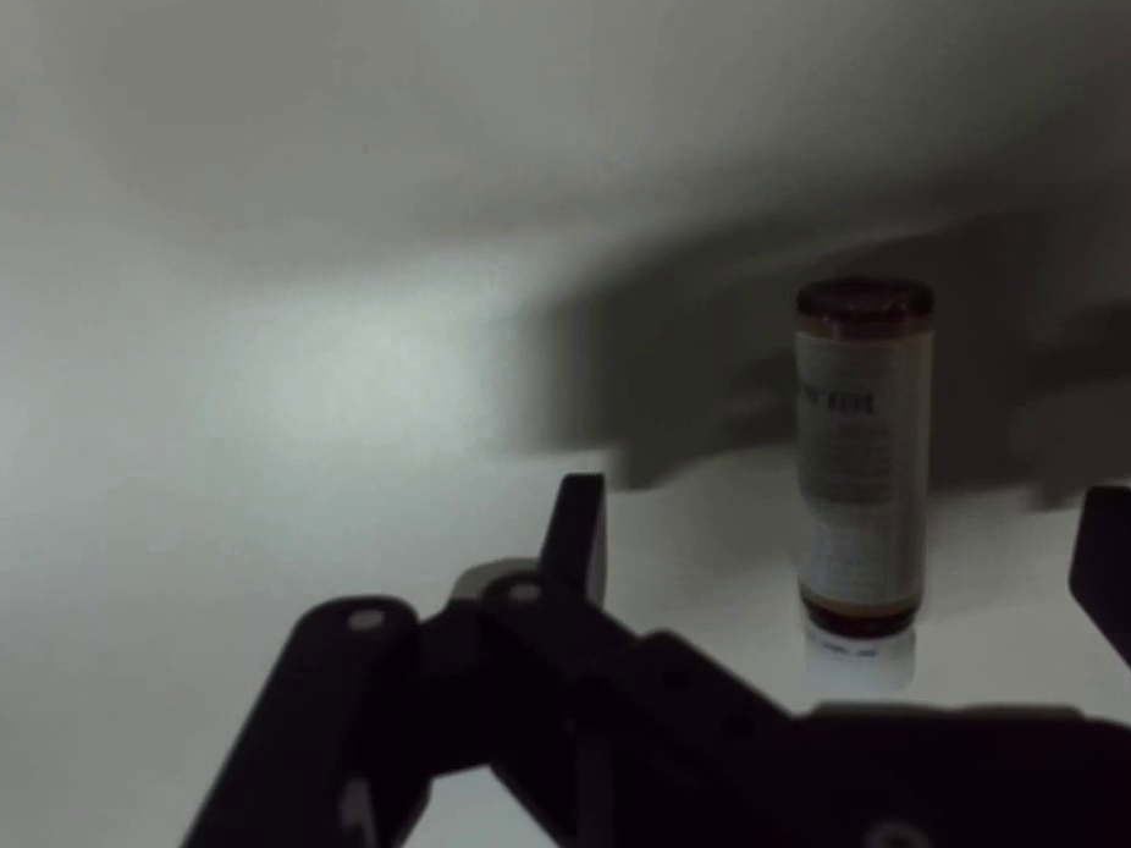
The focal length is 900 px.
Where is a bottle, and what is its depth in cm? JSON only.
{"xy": [865, 471], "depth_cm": 15.5}
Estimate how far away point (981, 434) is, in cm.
17.6
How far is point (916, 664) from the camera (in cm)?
19.4
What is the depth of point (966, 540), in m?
0.18
